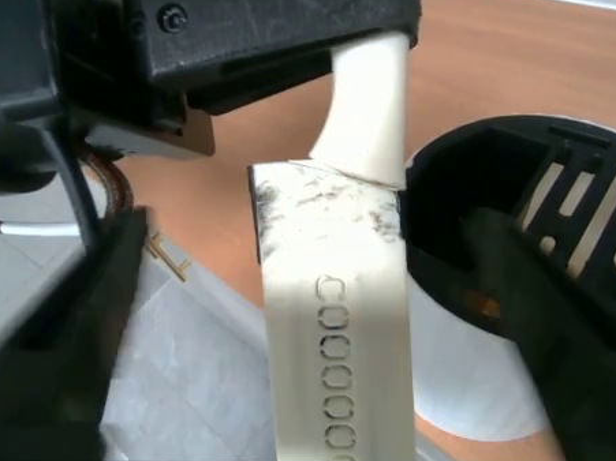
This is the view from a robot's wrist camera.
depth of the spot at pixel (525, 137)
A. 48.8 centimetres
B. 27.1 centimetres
B
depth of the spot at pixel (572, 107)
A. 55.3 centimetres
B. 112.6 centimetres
A
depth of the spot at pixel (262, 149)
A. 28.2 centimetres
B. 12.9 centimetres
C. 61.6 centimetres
C
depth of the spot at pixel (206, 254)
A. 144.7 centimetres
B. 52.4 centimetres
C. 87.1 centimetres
B
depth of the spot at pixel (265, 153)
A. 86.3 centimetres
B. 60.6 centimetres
B
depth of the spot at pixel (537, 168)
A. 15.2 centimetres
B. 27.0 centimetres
B
